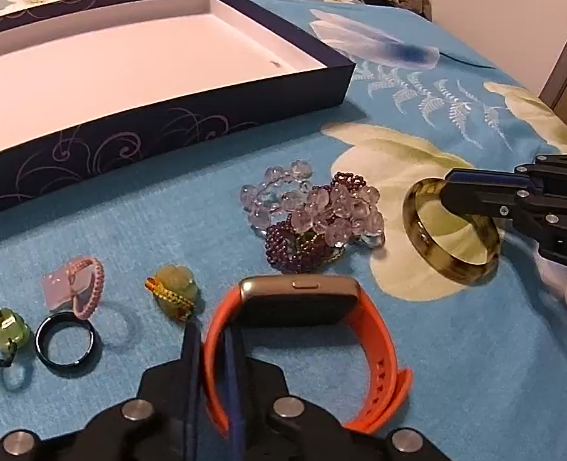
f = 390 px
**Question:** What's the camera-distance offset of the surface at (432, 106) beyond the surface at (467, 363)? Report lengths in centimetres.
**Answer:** The depth gap between the surface at (467, 363) and the farther surface at (432, 106) is 14.4 cm.

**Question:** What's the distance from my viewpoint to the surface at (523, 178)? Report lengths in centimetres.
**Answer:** In camera coordinates, the surface at (523, 178) has a depth of 18.3 cm.

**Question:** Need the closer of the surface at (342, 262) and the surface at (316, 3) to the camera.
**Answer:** Between the surface at (342, 262) and the surface at (316, 3), the one that comes first in depth is the surface at (342, 262).

